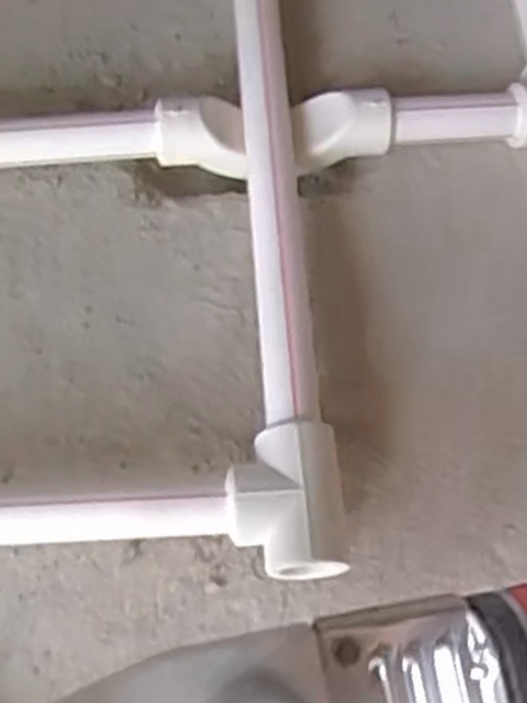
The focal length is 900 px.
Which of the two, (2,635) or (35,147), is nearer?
(2,635)

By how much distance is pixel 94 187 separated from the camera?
0.50 m

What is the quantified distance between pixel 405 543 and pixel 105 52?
0.33 meters

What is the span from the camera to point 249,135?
1.566 feet

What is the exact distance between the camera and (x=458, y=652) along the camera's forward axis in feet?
0.93

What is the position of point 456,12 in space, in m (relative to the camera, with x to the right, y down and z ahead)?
(0.118, -0.207, 0.552)

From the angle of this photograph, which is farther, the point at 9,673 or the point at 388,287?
the point at 388,287

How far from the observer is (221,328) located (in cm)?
47.2

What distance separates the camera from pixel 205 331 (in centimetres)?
47.0

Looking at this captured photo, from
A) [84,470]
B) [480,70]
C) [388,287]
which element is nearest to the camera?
[84,470]

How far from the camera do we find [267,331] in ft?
1.43

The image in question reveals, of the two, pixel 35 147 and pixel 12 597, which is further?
pixel 35 147

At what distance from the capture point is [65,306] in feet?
1.54

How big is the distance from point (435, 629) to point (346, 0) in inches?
15.70

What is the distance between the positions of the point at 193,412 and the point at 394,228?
15.2cm

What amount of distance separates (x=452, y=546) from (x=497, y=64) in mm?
288

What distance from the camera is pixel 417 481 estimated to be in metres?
0.45

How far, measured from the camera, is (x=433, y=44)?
54.3cm

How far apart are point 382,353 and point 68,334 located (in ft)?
0.54

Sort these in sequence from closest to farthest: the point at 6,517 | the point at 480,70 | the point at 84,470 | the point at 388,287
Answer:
the point at 6,517 → the point at 84,470 → the point at 388,287 → the point at 480,70

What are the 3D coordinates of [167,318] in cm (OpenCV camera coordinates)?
(-5.1, -1.7, 47.0)

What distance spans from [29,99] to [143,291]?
0.473 feet

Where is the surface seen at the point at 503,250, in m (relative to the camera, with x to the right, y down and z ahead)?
(0.131, -0.055, 0.501)
